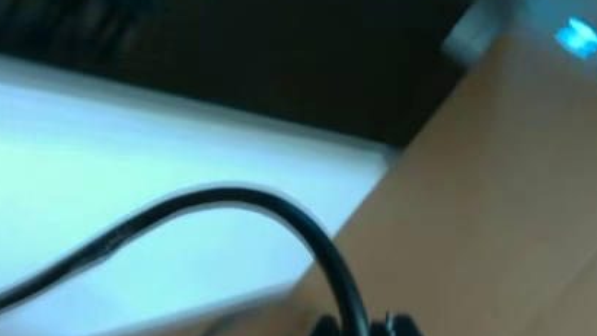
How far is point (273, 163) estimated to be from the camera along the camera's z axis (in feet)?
2.321

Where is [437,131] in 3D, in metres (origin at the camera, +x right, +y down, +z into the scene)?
(0.293, -0.077, 0.967)

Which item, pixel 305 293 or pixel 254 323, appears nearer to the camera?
pixel 254 323

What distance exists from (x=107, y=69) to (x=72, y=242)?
19.2 centimetres

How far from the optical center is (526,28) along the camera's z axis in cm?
88.2

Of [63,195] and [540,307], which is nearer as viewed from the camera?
[63,195]

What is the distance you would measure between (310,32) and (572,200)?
1.855 feet

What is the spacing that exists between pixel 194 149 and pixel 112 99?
0.110 metres

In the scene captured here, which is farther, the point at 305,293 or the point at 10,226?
the point at 305,293

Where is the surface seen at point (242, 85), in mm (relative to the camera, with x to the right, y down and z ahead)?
(-74, -115, 673)

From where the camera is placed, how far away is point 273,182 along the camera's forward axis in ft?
2.442

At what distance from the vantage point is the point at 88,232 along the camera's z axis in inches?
21.85

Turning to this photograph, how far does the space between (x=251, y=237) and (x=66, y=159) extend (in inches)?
16.00

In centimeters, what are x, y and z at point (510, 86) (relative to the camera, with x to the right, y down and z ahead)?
(42.0, -16.2, 89.0)

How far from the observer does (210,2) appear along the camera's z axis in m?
0.563

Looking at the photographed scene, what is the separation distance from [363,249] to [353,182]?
178 millimetres

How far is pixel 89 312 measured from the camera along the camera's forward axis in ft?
2.190

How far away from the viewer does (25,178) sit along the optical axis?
45.3cm

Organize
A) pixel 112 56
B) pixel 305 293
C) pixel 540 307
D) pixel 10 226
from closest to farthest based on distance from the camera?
1. pixel 10 226
2. pixel 112 56
3. pixel 540 307
4. pixel 305 293

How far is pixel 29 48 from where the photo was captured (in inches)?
17.90

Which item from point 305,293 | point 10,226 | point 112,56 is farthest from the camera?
point 305,293

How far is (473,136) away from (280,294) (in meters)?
0.559

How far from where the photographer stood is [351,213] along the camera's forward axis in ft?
3.488
